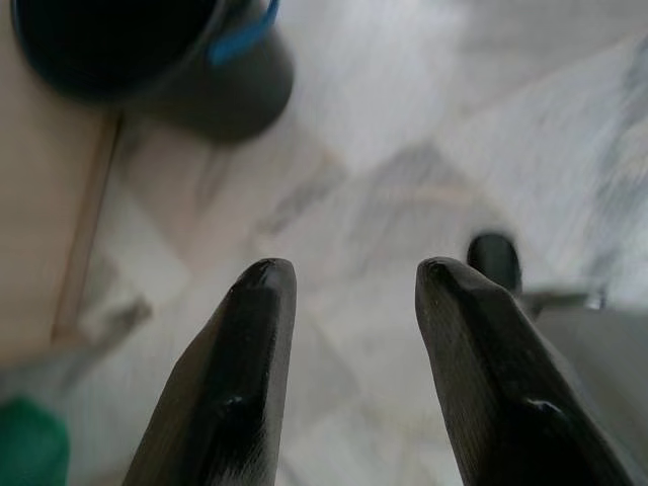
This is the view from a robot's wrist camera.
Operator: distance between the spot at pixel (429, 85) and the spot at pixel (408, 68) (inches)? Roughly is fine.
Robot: I'd say 2 inches.
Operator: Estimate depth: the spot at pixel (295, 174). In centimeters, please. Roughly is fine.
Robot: I'd estimate 69 centimeters.
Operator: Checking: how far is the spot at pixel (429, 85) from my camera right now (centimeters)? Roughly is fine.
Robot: 64 centimeters from the camera.
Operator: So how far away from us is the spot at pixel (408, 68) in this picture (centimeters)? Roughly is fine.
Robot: I'd estimate 65 centimeters.
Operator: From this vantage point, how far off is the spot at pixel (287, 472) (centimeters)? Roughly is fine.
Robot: Roughly 68 centimeters.
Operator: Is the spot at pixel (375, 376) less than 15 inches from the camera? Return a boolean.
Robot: False
